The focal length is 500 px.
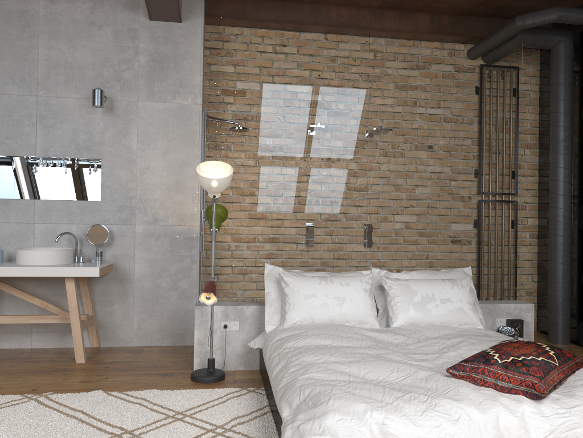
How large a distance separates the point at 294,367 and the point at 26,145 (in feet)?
10.8

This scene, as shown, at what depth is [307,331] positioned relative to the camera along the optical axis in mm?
3347

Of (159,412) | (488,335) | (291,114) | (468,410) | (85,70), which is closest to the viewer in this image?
(468,410)

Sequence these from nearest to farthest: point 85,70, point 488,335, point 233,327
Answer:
point 488,335 → point 233,327 → point 85,70

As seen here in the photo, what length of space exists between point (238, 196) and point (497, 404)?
2.57 metres

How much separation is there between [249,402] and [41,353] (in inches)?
85.3

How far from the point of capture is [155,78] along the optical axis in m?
4.64

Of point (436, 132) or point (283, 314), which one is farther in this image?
point (436, 132)

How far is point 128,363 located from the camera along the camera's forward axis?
13.3 feet

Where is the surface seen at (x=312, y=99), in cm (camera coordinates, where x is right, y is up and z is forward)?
(18, 100, 421)

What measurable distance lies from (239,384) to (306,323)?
2.08 ft

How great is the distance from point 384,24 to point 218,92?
1529mm

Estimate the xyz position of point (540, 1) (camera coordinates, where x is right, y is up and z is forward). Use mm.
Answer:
(2450, 2136, 4978)

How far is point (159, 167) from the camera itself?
4.64 m

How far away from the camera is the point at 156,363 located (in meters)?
4.04

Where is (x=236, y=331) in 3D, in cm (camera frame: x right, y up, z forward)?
(-42, -86, 390)

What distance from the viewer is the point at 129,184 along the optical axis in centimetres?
460

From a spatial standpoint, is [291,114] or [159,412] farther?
[291,114]

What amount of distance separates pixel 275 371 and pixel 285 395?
49 cm

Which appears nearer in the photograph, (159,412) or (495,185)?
(159,412)

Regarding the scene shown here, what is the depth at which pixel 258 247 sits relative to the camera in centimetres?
413

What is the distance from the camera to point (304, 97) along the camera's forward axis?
420 cm

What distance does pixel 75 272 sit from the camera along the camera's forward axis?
398cm
